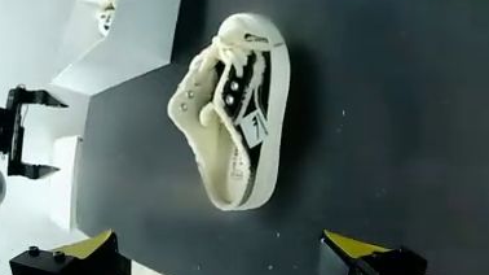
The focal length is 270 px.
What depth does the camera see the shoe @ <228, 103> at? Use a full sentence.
The shoe @ <228, 103> has a depth from the camera of 10.8 in.
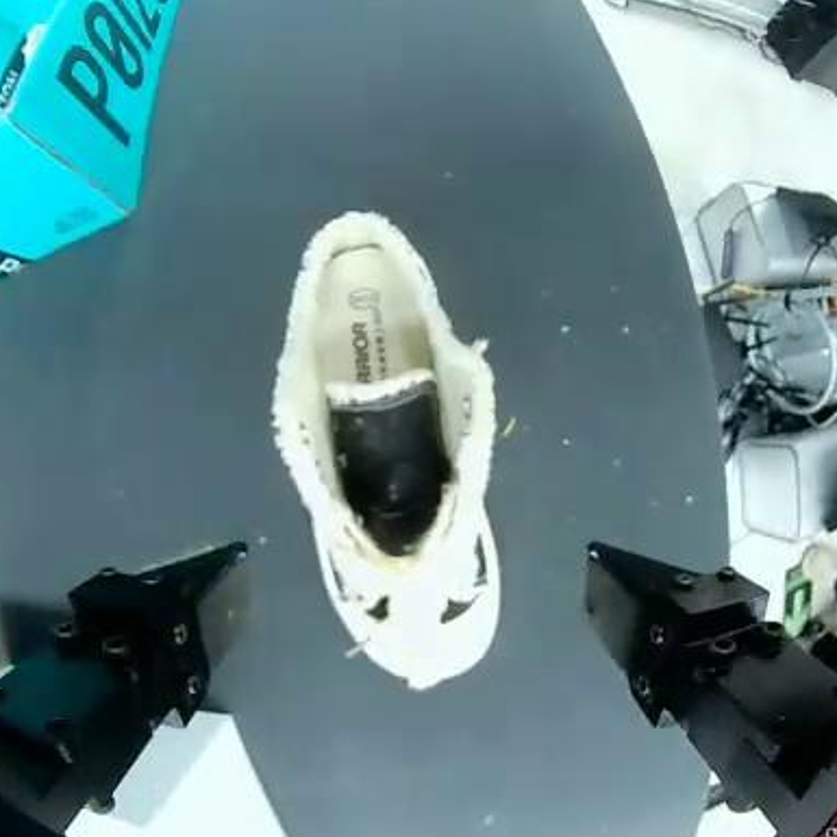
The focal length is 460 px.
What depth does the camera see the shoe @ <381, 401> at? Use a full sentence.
The shoe @ <381, 401> has a depth from the camera of 7.8 in.
